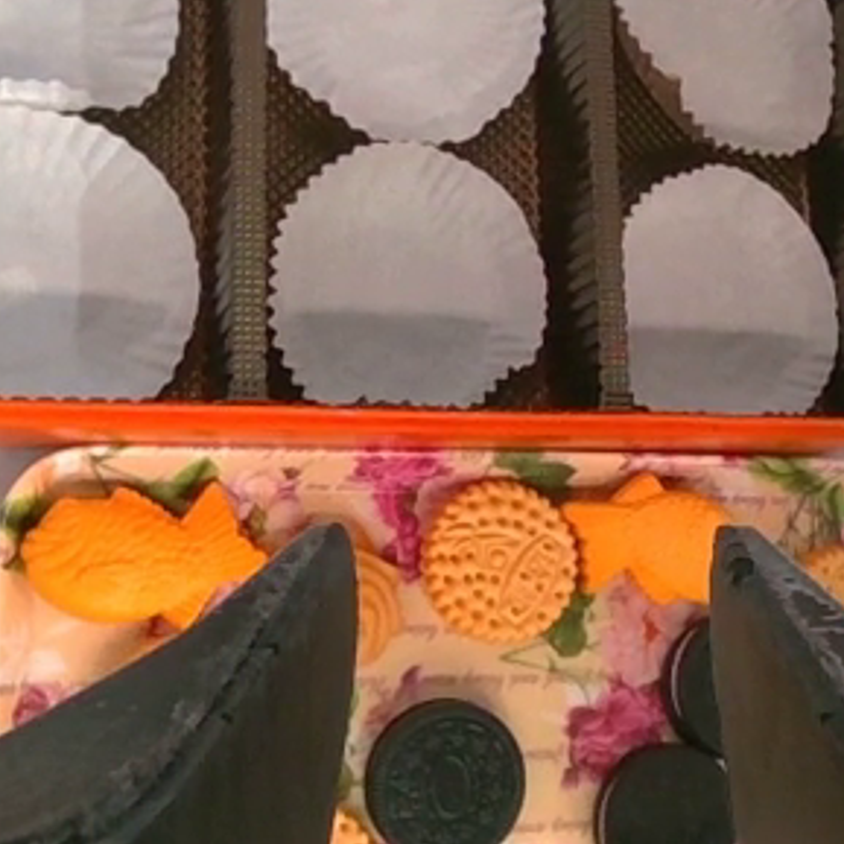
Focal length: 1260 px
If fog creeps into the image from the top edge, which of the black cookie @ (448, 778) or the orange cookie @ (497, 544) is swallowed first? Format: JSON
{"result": "the orange cookie"}
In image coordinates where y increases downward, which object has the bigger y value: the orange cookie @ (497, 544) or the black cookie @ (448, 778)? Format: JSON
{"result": "the black cookie"}
